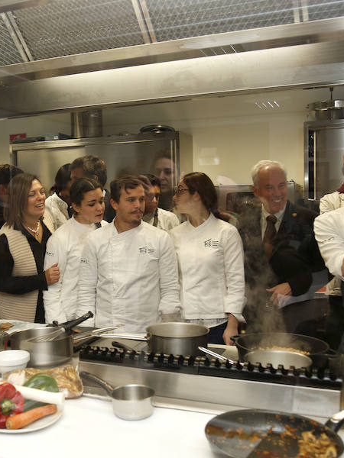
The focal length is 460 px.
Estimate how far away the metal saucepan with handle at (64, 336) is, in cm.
143.8
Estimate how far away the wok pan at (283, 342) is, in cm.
147.3
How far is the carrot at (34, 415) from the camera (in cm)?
110.5
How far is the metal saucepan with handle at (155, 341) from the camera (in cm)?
148.5
